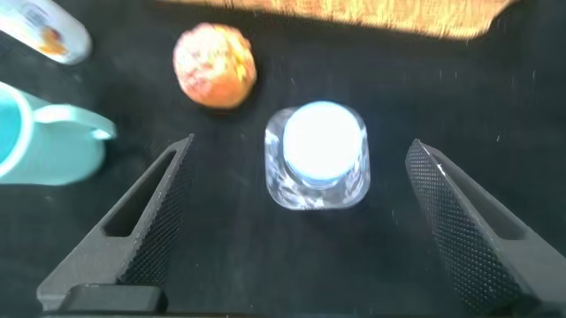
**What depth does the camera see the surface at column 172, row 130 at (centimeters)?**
Around 29.9 centimeters.

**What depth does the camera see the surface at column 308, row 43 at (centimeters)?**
Around 29.8 centimeters.

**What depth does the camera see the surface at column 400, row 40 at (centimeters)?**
Around 28.9 centimeters.

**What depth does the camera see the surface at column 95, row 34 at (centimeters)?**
Around 32.1 centimeters.

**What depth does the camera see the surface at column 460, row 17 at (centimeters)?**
Around 26.5 centimeters.

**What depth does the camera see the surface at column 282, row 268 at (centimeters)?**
Around 27.0 centimeters.

